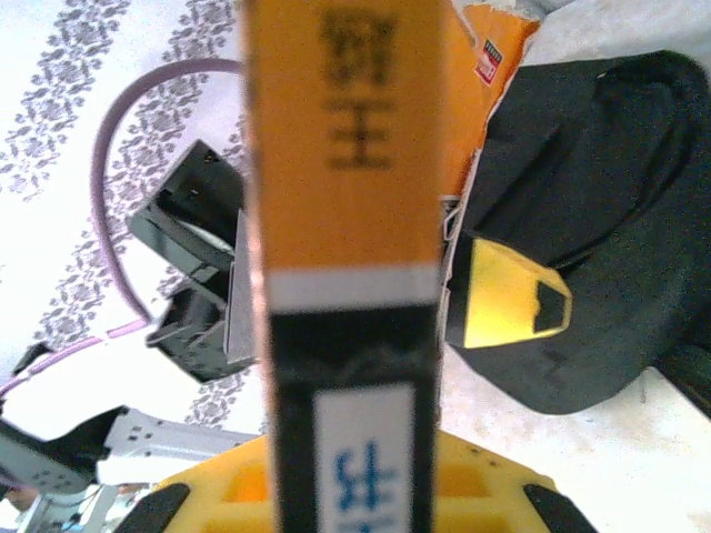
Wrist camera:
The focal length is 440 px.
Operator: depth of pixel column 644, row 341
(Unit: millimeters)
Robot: approx. 310mm
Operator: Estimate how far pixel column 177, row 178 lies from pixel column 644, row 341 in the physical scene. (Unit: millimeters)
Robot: approx. 328mm
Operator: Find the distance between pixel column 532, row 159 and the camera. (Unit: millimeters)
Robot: approx. 415mm
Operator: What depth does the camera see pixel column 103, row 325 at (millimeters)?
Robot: approx. 703mm
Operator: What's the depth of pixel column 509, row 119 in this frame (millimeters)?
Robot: approx. 484mm
